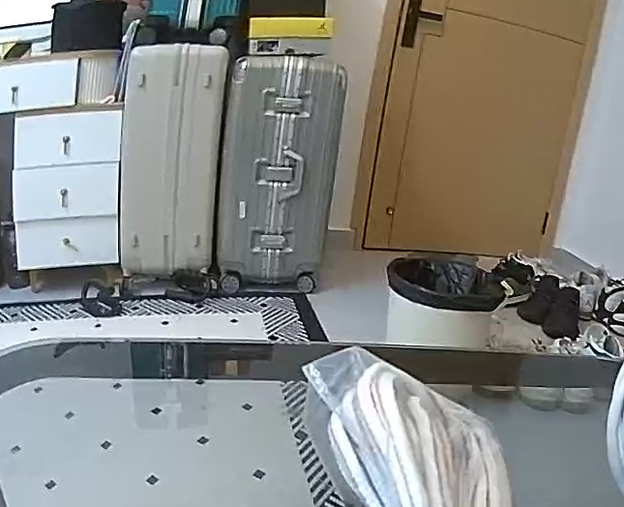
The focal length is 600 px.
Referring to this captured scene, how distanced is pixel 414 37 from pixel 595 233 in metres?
1.111

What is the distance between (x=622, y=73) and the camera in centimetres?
217.9

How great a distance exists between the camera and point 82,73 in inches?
64.47

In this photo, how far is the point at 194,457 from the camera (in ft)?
1.176

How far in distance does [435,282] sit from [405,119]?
1.144m

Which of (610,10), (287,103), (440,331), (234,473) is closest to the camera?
(234,473)

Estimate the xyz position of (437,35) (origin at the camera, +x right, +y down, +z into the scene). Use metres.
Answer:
(0.444, -0.888, 2.233)

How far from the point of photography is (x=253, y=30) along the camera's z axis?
5.792ft

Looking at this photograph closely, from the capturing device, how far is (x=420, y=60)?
2260 mm

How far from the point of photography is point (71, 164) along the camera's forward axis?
1699 millimetres

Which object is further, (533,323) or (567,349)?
(533,323)

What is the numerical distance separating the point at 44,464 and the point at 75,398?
3.48 inches

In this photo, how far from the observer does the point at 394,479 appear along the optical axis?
0.107m

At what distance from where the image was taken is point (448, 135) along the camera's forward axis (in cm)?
238.0

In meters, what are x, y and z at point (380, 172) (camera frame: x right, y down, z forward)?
(0.263, -0.328, 2.381)

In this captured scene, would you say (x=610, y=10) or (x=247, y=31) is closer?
(x=247, y=31)

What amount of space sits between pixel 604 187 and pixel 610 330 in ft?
2.410

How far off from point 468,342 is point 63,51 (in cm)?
144.2

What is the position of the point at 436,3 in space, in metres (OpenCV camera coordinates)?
(0.426, -1.014, 2.189)

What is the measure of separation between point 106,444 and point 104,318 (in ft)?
4.515

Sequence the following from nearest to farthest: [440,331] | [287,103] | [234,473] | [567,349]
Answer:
[234,473] < [440,331] < [567,349] < [287,103]

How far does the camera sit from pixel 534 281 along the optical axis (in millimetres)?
1981

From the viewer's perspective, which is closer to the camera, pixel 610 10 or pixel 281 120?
pixel 281 120
